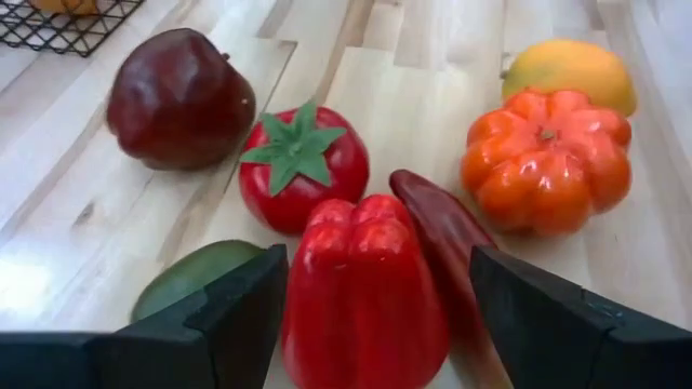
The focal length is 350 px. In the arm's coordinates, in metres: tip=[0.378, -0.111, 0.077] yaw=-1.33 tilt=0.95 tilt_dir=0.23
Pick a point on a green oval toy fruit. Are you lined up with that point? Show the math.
Green oval toy fruit: pixel (193, 276)
Where the gripper would land if it went straight down: (379, 271)
Gap right in the picture ≈ -0.079 m
Gap up in the picture ≈ 0.011 m
Picture right, in the arm's axes = (cos(yaw), sin(yaw)) = (cos(-1.33), sin(-1.33)) = (0.238, -0.971)
Picture up, in the arm's axes = (-sin(yaw), cos(yaw)) = (0.971, 0.238)
Move = gap right × picture right + gap up × picture up = -0.079 × (0.238, -0.971) + 0.011 × (0.971, 0.238) = (-0.008, 0.079) m
Goal = tip + move = (0.378, -0.111) + (-0.008, 0.079) = (0.370, -0.032) m
Distance to move = √((-0.008)² + 0.079²) = 0.079 m
Lined up (within 0.02 m)? 0.079 ≥ 0.02, so no
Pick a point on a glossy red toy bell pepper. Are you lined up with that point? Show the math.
Glossy red toy bell pepper: pixel (368, 292)
Where the gripper would land if it went straight down: (379, 271)
Gap right in the picture ≈ -0.004 m
Gap up in the picture ≈ -0.005 m
Picture right, in the arm's axes = (cos(yaw), sin(yaw)) = (cos(-1.33), sin(-1.33)) = (0.238, -0.971)
Picture up, in the arm's axes = (-sin(yaw), cos(yaw)) = (0.971, 0.238)
Move = gap right × picture right + gap up × picture up = -0.004 × (0.238, -0.971) + (-0.005) × (0.971, 0.238) = (-0.006, 0.003) m
Goal = tip + move = (0.378, -0.111) + (-0.006, 0.003) = (0.372, -0.108) m
Distance to move = √((-0.006)² + 0.003²) = 0.007 m
Lined up (within 0.02 m)? 0.007 < 0.02, so yes
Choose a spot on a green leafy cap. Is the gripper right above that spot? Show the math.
Green leafy cap: pixel (302, 164)
Where the gripper would land if it went straight down: (379, 271)
Gap right in the picture ≈ -0.032 m
Gap up in the picture ≈ 0.056 m
Picture right, in the arm's axes = (cos(yaw), sin(yaw)) = (cos(-1.33), sin(-1.33)) = (0.238, -0.971)
Picture up, in the arm's axes = (-sin(yaw), cos(yaw)) = (0.971, 0.238)
Move = gap right × picture right + gap up × picture up = -0.032 × (0.238, -0.971) + 0.056 × (0.971, 0.238) = (0.047, 0.044) m
Goal = tip + move = (0.378, -0.111) + (0.047, 0.044) = (0.425, -0.067) m
Distance to move = √(0.047² + 0.044²) = 0.064 m
Lined up (within 0.02 m)? 0.064 ≥ 0.02, so no
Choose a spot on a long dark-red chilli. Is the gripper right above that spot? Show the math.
Long dark-red chilli: pixel (446, 240)
Where the gripper would land if it went straight down: (379, 271)
Gap right in the picture ≈ 0.036 m
Gap up in the picture ≈ 0.031 m
Picture right, in the arm's axes = (cos(yaw), sin(yaw)) = (cos(-1.33), sin(-1.33)) = (0.238, -0.971)
Picture up, in the arm's axes = (-sin(yaw), cos(yaw)) = (0.971, 0.238)
Move = gap right × picture right + gap up × picture up = 0.036 × (0.238, -0.971) + 0.031 × (0.971, 0.238) = (0.039, -0.028) m
Goal = tip + move = (0.378, -0.111) + (0.039, -0.028) = (0.417, -0.139) m
Distance to move = √(0.039² + (-0.028)²) = 0.048 m
Lined up (within 0.02 m)? 0.048 ≥ 0.02, so no
